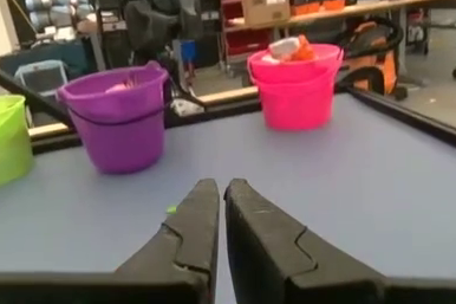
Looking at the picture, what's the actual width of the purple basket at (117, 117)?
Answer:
12.8 centimeters
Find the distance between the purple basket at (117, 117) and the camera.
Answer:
51.5 centimeters
